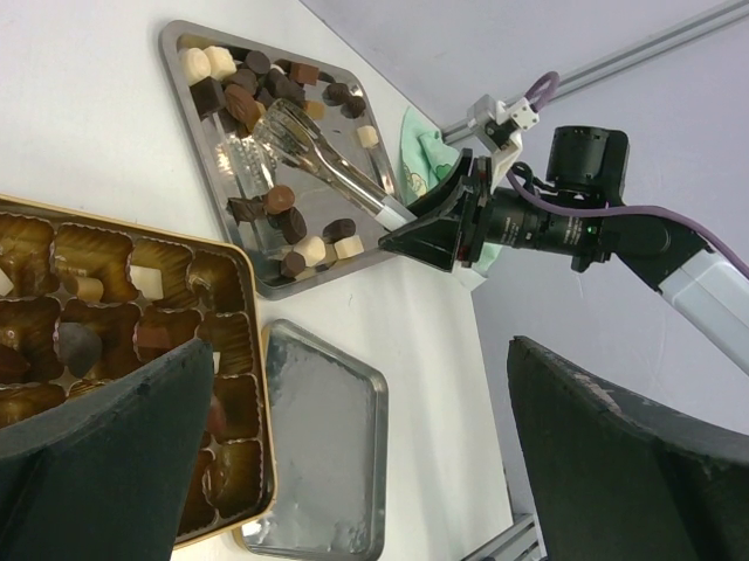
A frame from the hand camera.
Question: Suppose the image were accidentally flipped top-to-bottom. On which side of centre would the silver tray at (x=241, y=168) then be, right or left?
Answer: left

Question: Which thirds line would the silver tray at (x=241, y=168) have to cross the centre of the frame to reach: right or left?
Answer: right

